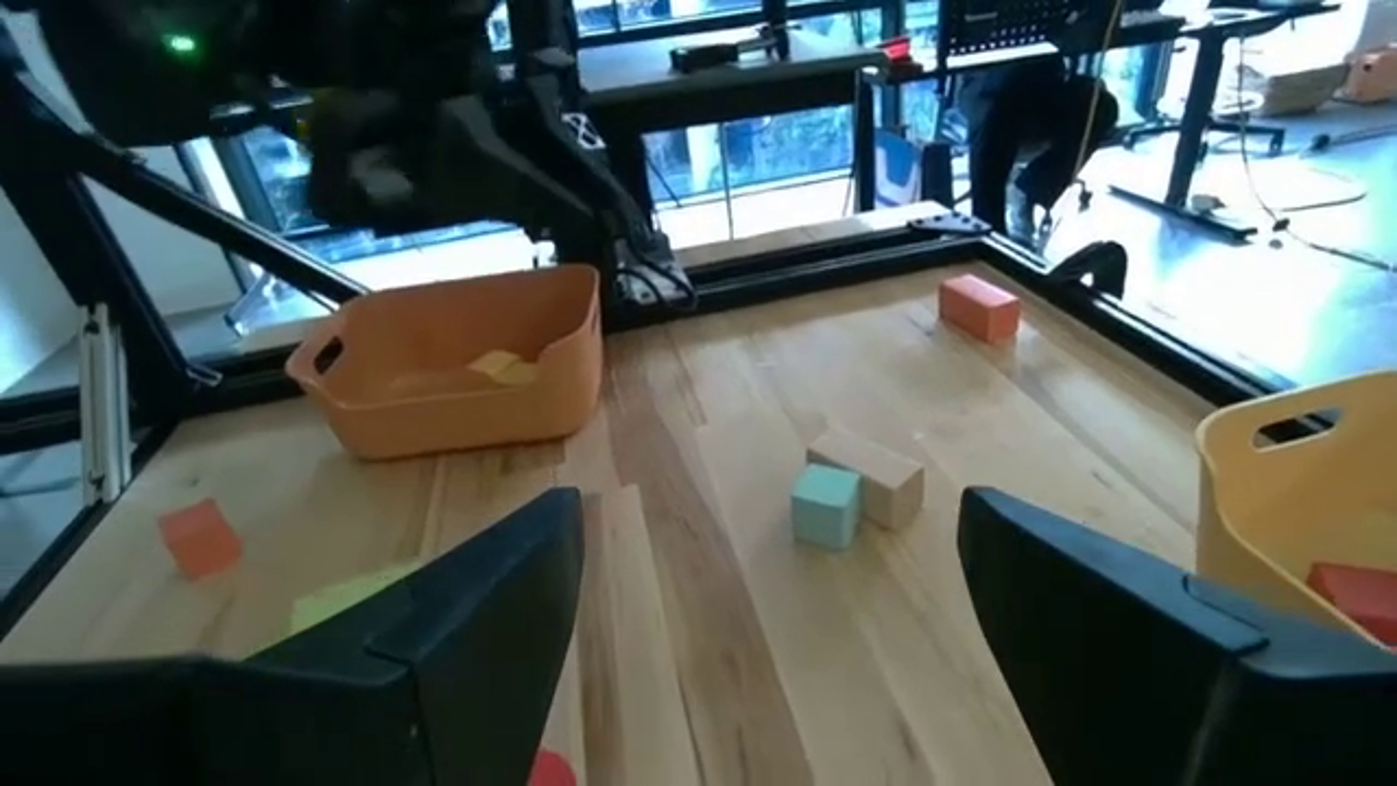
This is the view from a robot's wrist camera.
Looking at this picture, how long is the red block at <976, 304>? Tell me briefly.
7 centimetres end to end.

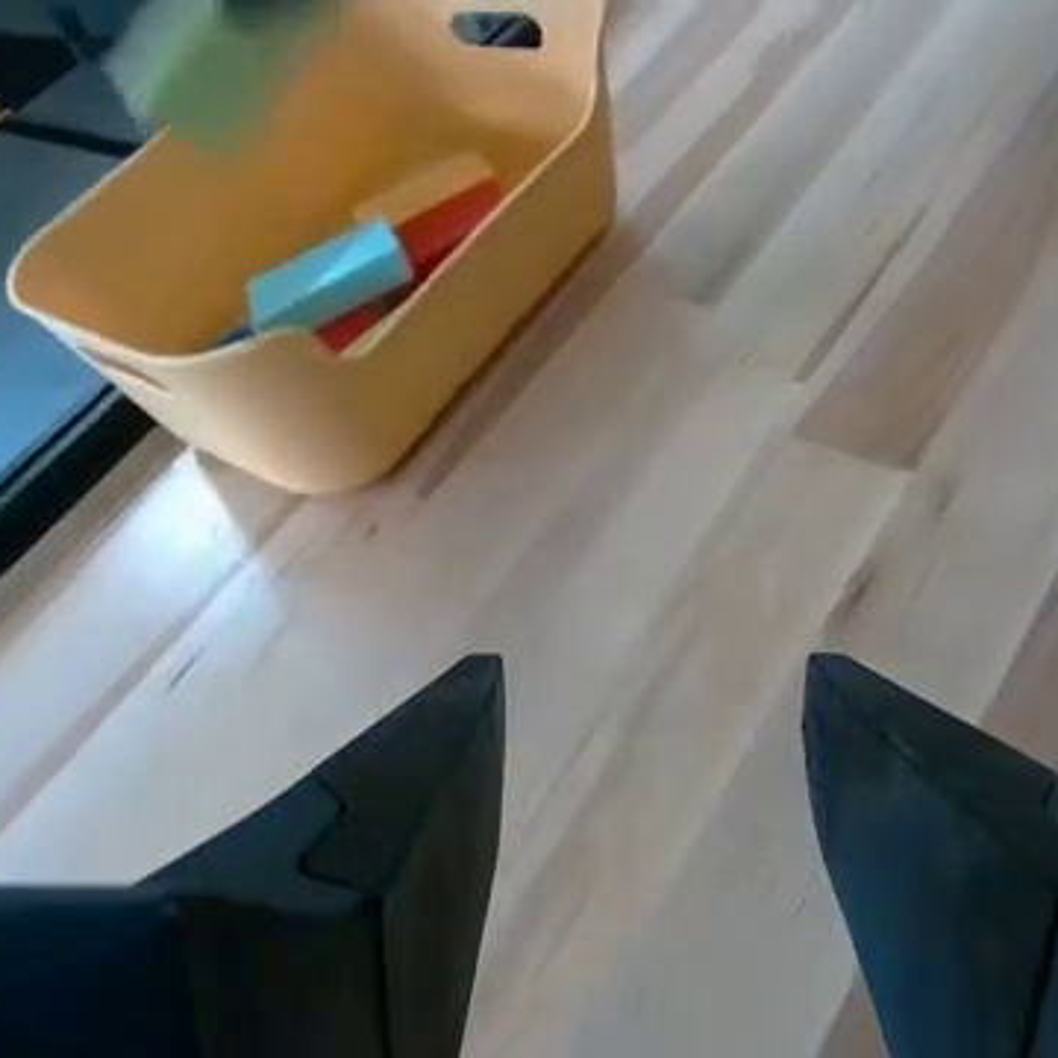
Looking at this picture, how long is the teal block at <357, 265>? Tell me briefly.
6 centimetres end to end.

